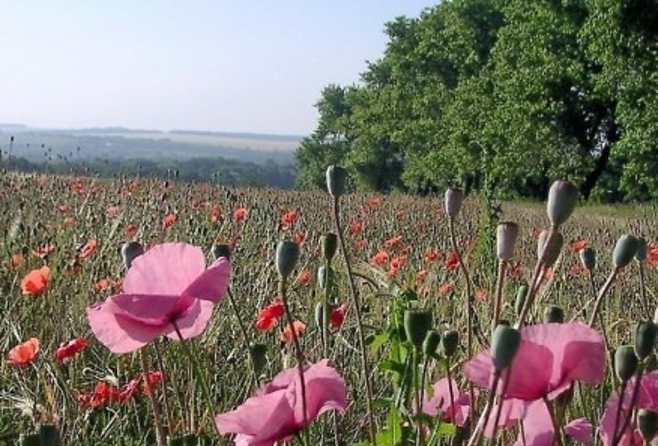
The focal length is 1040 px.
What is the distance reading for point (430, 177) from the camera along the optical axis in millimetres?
32541

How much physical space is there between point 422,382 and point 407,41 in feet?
131

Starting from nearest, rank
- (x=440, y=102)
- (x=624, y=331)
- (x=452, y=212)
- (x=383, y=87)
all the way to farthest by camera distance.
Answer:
1. (x=452, y=212)
2. (x=624, y=331)
3. (x=440, y=102)
4. (x=383, y=87)

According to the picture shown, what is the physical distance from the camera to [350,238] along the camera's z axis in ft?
15.8

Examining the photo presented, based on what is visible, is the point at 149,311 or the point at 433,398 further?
the point at 433,398

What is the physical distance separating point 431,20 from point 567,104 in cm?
1182

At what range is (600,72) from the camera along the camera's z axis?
2352 cm

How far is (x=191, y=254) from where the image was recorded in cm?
112

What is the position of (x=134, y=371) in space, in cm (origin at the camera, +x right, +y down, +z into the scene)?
(-58, 44, 309)

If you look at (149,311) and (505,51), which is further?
(505,51)

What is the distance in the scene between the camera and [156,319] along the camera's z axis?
112 centimetres

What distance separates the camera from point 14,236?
4.07m

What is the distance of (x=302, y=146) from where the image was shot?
170 feet

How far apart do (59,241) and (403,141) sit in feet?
106

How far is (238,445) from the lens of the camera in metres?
1.17

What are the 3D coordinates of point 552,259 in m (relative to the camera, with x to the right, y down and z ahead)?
(0.21, 0.03, 1.01)

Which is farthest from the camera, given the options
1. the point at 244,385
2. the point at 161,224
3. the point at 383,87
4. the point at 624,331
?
the point at 383,87

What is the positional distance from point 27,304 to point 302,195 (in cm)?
841

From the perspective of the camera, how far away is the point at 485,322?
3.33m

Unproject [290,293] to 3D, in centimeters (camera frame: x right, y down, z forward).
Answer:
(-13, 23, 343)

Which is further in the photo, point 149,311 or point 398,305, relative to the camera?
point 398,305

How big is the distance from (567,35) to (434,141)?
360 inches

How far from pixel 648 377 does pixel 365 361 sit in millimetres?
431
